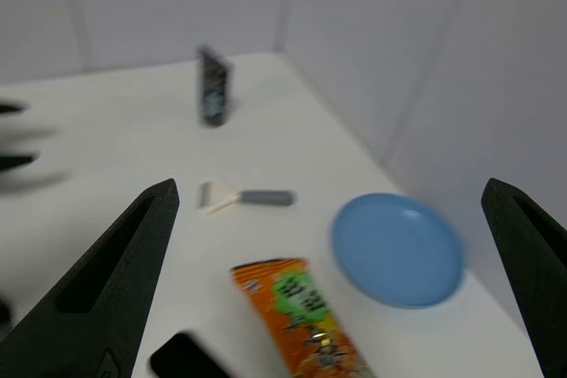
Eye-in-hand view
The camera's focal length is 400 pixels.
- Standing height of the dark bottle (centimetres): 13.2
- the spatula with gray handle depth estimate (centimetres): 61.1
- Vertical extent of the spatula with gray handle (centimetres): 2.1
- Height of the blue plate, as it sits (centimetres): 1.9
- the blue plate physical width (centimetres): 20.0
